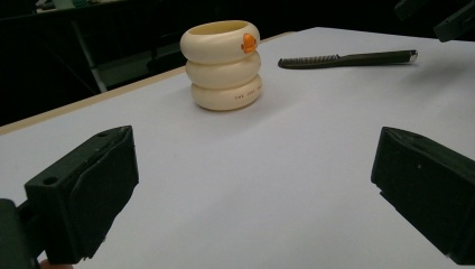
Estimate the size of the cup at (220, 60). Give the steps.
True size ≈ 12.4 cm
Opposite edges: (219, 22), (223, 110)
Size in the image = √((223 − 219)² + (110 − 22)²) = 88 px
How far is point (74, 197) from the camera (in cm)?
6.0
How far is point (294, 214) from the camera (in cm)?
18.9
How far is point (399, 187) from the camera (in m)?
0.075
